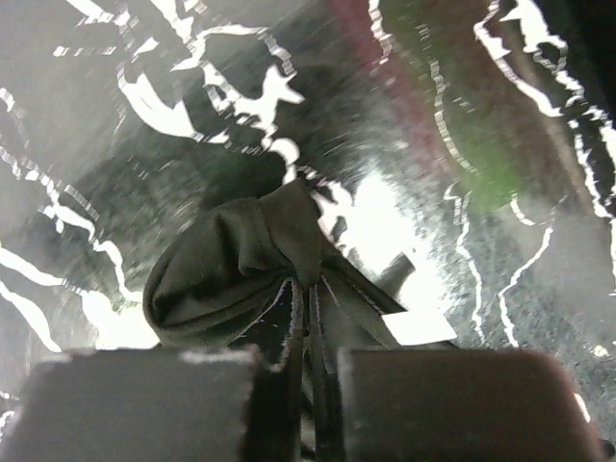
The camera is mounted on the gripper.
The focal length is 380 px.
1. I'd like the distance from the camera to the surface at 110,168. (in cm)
13.6 centimetres
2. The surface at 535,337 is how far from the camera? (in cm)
16.5 centimetres
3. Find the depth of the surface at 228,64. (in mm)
125 millimetres
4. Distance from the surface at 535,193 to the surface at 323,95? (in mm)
89 millimetres
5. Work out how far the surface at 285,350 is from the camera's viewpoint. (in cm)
7.8 centimetres
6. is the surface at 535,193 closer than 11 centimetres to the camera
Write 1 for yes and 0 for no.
0
